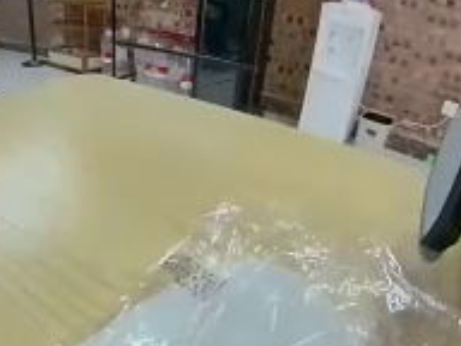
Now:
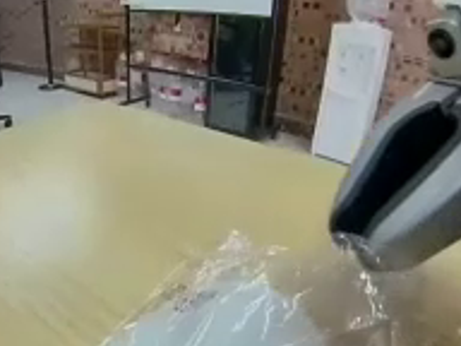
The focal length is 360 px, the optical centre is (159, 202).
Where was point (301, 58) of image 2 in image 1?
[289, 38]
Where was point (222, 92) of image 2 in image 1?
[209, 70]
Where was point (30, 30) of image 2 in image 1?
[12, 5]
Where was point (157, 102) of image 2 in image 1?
[142, 79]
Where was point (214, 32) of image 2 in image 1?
[202, 9]
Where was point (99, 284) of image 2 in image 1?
[92, 262]
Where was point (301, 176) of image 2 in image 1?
[296, 153]
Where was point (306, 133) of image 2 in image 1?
[292, 112]
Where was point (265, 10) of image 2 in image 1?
out of view
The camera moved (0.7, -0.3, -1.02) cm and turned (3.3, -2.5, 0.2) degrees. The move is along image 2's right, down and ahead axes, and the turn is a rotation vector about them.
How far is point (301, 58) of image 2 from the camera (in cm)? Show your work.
Match in image 1: (289, 38)
Lens distortion: too large to triangulate
Depth by eye: about 235.9 cm
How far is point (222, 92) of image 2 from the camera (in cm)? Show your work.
Match in image 1: (209, 70)
Lens distortion: too large to triangulate
Depth by eye: about 241.6 cm
